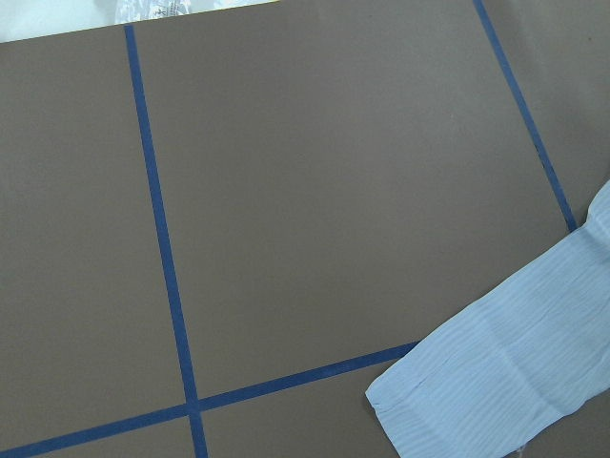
Range to point 497,165? Give it in centimetres.
47 cm from the camera.

how far is it point 403,108 to point 577,217
Give it in centimetres.
That's roughly 21 cm.

Depth of point 577,217 from the viewer? Give it in centimetres.
I'd estimate 46 cm.

Checking: how far is point 193,236 from my camera right now? Give it in centimetres.
I'd say 42 cm.

What's the camera depth reading for point 136,143? Give it in centimetres.
About 44 cm.

please estimate depth for point 390,129
Give it in centimetres.
Roughly 47 cm from the viewpoint.

Point 368,231 — depth? Give it in centimetres.
Around 43 cm.

